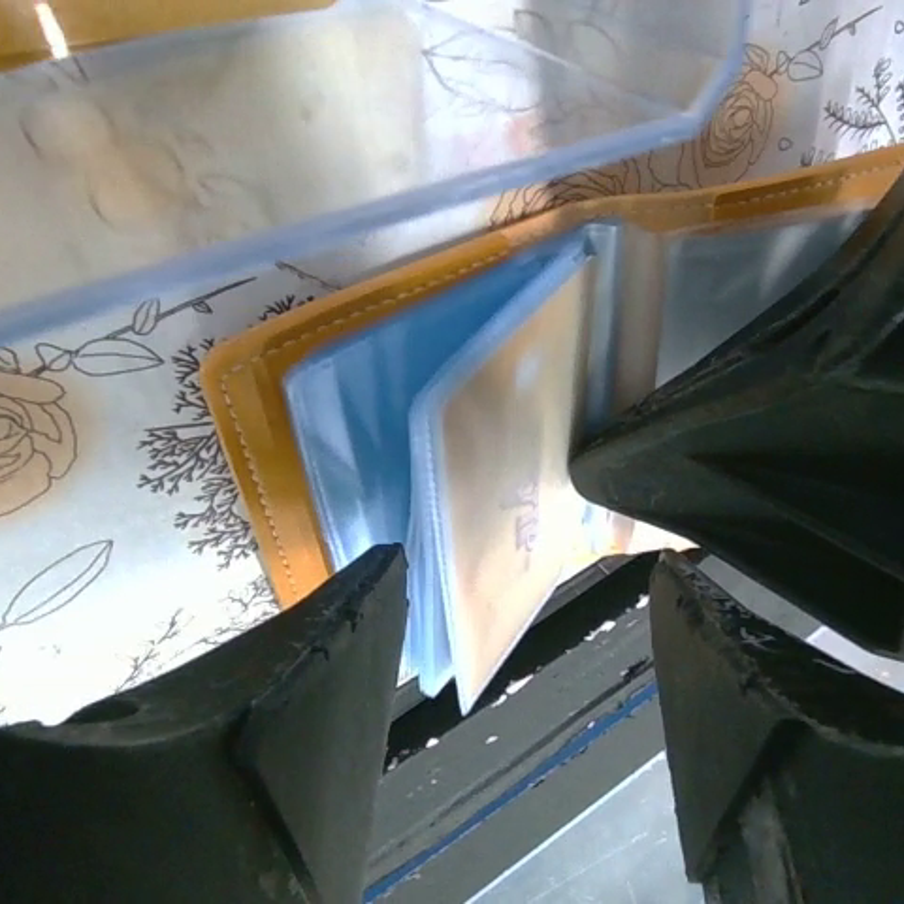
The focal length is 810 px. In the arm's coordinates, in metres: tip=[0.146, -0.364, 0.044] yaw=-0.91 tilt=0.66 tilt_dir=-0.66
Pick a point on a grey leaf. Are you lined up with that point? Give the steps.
Grey leaf: at (68, 575)
Going straight down, the gripper lands at: (475, 513)
Offset right in the picture: about -0.068 m
Offset up in the picture: about 0.011 m (as if seen from straight overhead; perspective puts the point's pixel below the landing spot)
Picture right, in the arm's axes = (cos(yaw), sin(yaw)) = (cos(-0.91), sin(-0.91)) = (0.614, -0.790)
Picture up, in the arm's axes = (-sin(yaw), cos(yaw)) = (0.790, 0.614)
Move = offset right * picture right + offset up * picture up = -0.068 * (0.614, -0.790) + 0.011 * (0.790, 0.614) = (-0.033, 0.060) m
New position = tip + move = (0.146, -0.364) + (-0.033, 0.060) = (0.113, -0.304) m
Distance to move = sqrt((-0.033)^2 + 0.060^2) = 0.068 m
Lined up (within 0.02 m)? 0.068 >= 0.02, so no
